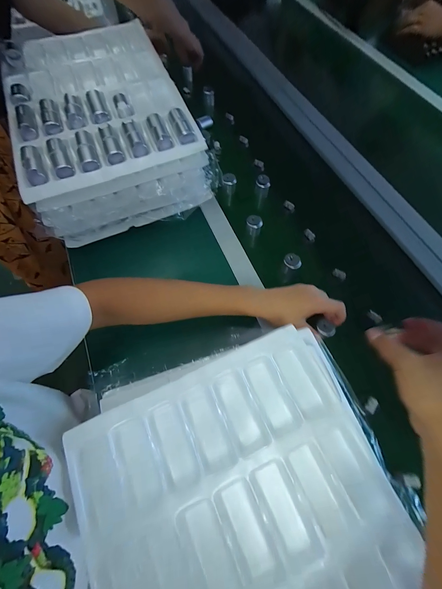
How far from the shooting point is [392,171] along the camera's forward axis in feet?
3.94

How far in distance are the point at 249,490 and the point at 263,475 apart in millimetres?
21

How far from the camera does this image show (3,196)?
0.56 m

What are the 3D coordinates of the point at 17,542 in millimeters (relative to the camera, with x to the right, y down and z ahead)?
(-171, 208, 215)

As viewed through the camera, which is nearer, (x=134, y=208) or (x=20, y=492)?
(x=20, y=492)

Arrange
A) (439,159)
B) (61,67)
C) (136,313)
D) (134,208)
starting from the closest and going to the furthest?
(136,313)
(134,208)
(61,67)
(439,159)

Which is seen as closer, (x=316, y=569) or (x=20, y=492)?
(x=20, y=492)

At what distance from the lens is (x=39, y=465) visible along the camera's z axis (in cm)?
25.8

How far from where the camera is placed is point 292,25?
3.698ft

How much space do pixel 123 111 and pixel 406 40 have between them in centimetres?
92.8

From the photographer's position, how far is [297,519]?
0.28 meters

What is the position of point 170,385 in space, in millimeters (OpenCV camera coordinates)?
(-66, 117, 334)

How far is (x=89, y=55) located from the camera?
23.46 inches

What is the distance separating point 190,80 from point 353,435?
1.02 m

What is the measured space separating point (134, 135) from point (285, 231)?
1.716ft

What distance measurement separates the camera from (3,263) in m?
0.67

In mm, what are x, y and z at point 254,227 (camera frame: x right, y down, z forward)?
(68, -139, 535)

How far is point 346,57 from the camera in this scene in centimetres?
108.5

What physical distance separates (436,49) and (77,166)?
1.09 meters

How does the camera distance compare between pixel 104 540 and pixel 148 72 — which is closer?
pixel 104 540

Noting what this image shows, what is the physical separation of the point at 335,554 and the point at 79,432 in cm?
30.6

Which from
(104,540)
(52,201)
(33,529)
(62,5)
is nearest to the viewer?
(33,529)

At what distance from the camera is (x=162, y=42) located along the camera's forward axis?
789 mm
